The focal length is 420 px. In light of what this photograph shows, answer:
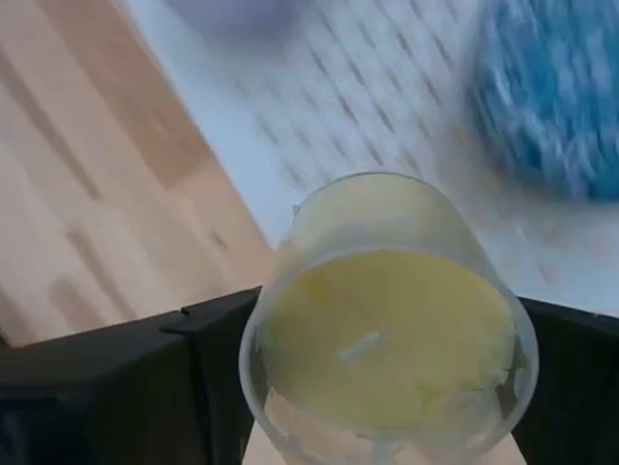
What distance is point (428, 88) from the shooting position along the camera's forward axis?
0.394 ft

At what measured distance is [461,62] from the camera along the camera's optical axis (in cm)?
11.7

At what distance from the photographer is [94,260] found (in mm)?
331

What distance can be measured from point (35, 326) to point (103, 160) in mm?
148

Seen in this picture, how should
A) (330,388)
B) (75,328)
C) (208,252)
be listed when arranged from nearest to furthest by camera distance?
(330,388)
(208,252)
(75,328)

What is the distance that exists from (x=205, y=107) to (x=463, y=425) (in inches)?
4.45

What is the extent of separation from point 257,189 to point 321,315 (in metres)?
0.06

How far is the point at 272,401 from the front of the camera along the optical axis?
0.08m

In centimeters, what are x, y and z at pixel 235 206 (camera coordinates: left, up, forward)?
(5.2, 1.9, 30.2)

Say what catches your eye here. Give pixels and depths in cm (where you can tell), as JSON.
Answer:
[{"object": "yellow holder", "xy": [386, 328], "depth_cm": 7.8}, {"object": "blue speckled puck", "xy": [618, 89]}]

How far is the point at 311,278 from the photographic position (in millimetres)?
77

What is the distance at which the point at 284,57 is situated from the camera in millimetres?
128

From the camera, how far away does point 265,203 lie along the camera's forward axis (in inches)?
5.22

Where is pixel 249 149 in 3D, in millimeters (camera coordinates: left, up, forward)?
(18, 26, 132)

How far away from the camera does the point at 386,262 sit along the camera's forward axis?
0.07 metres

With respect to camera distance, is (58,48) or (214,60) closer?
(214,60)

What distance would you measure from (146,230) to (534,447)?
0.29 metres

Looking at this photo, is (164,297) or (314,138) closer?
(314,138)
